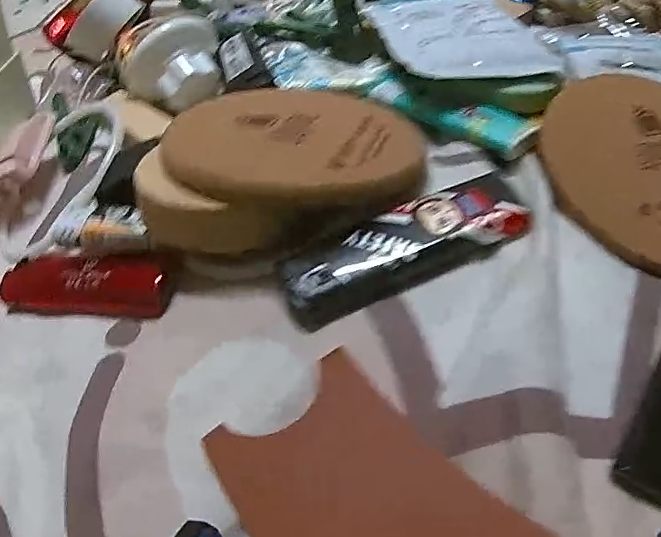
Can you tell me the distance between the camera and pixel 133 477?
4.95 inches

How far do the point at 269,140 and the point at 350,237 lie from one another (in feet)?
0.155

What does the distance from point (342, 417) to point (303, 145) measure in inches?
3.60

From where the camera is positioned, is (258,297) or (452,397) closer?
(452,397)

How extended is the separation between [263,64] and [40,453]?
19.0 cm

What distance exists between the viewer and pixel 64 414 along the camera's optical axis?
0.144 meters

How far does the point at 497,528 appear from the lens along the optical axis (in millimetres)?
99

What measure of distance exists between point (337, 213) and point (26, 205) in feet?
0.559

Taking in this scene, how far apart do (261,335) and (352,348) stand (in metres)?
0.029

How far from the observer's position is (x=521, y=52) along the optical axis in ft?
0.648

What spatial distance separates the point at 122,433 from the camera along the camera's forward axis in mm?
136

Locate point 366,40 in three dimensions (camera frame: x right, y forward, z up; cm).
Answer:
(1.3, 25.0, 12.1)

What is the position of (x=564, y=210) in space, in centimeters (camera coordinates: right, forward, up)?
(7.9, 16.4, 2.3)

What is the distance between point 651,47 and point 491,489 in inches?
8.47

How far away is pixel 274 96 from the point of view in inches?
8.20

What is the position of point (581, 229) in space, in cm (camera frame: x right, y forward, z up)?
(8.4, 16.0, 1.6)

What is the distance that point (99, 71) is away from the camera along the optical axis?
272 mm

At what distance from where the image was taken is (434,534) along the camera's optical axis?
0.101 meters

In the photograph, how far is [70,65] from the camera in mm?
269

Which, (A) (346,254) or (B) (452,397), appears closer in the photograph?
(B) (452,397)

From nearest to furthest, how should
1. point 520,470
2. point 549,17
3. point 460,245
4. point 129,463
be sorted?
point 520,470
point 129,463
point 460,245
point 549,17

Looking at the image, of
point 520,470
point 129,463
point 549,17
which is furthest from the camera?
point 549,17

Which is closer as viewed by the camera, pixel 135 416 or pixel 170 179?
pixel 135 416
